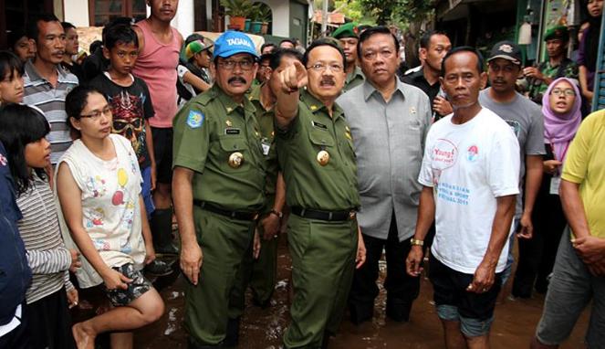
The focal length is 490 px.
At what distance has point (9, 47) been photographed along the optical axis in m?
5.18

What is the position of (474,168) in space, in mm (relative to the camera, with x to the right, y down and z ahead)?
(898, -31, 2570)

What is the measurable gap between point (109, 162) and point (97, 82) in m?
1.03

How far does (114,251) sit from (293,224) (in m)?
1.02

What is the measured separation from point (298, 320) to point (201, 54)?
13.0 ft

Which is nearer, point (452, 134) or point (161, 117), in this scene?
point (452, 134)

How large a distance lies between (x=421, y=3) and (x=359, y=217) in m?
12.6

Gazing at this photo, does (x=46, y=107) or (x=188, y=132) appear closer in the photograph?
(x=188, y=132)

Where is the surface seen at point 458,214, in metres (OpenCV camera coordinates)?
(0.84, 0.21, 2.65)

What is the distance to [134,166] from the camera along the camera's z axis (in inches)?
116

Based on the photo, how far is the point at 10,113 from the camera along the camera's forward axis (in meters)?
2.29

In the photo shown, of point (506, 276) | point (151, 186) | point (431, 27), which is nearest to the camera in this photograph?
point (506, 276)

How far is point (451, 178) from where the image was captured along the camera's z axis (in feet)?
8.81

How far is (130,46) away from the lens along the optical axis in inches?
138

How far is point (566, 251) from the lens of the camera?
2.65 m

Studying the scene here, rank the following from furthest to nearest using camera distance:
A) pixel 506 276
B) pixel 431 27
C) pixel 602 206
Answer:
pixel 431 27 > pixel 506 276 > pixel 602 206

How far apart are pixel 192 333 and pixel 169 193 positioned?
1901 mm

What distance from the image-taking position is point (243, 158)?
9.36ft

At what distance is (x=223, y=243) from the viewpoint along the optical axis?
112 inches

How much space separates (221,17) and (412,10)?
19.9ft

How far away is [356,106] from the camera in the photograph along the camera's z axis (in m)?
3.42

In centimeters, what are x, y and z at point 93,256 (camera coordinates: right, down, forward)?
(-110, 43, 259)

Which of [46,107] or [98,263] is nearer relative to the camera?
[98,263]
